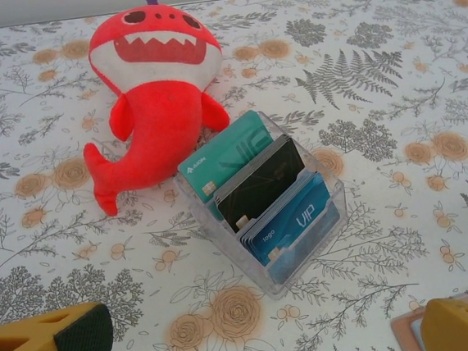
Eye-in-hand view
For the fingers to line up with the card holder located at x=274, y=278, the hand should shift 0.8 cm to the right.
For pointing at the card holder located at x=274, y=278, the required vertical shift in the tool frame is down.
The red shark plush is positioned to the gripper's left.
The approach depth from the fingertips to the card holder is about 12.9 cm.
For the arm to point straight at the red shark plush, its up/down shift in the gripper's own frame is 6.4 cm up.
